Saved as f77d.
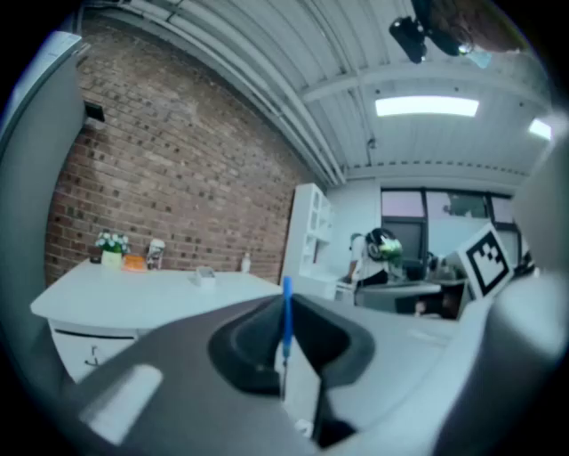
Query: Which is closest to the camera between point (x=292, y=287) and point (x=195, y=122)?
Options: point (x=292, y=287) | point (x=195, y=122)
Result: point (x=195, y=122)
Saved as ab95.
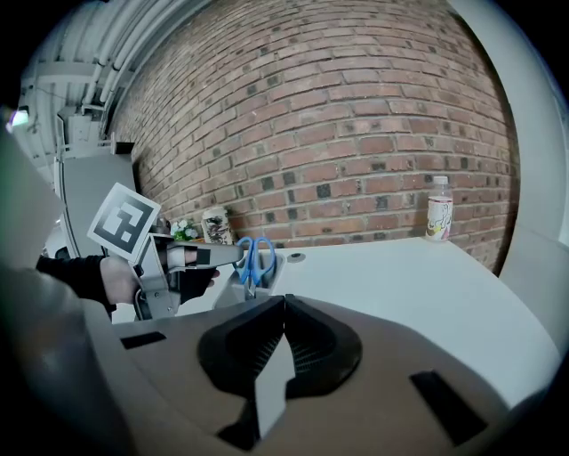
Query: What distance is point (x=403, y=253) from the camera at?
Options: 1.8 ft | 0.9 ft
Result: 0.9 ft
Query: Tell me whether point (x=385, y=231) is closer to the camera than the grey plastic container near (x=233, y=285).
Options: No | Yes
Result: No
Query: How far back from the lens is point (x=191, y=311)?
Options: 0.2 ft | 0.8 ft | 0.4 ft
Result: 0.8 ft
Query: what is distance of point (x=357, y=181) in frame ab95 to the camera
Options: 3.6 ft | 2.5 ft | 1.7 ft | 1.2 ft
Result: 1.2 ft
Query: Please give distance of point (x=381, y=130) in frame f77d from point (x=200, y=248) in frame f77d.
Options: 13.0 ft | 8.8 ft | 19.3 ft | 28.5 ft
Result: 8.8 ft
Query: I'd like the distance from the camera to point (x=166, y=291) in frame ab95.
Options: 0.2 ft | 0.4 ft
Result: 0.4 ft
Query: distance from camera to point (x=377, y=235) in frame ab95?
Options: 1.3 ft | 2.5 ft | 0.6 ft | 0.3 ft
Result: 1.3 ft
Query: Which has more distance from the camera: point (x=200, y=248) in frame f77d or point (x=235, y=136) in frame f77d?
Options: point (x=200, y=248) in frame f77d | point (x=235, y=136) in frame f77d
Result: point (x=235, y=136) in frame f77d
